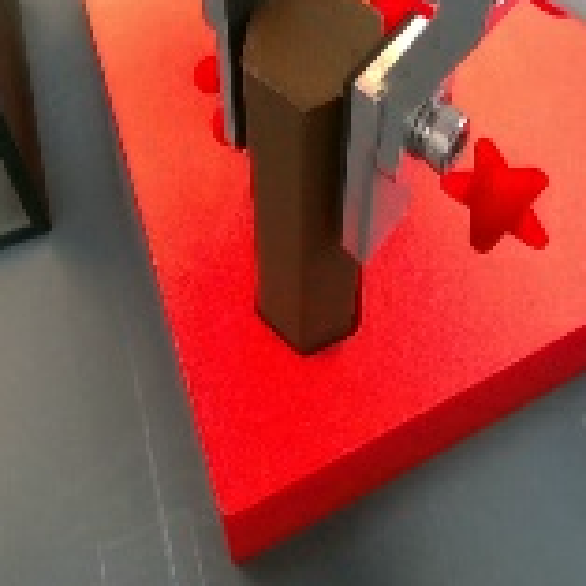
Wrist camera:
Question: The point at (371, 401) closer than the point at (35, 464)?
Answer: Yes.

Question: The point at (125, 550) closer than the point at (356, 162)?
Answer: No.

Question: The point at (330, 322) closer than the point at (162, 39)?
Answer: Yes.

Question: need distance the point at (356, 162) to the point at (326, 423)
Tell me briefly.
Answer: Just about 63 mm.

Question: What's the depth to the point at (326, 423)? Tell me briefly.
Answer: 165 mm or so.

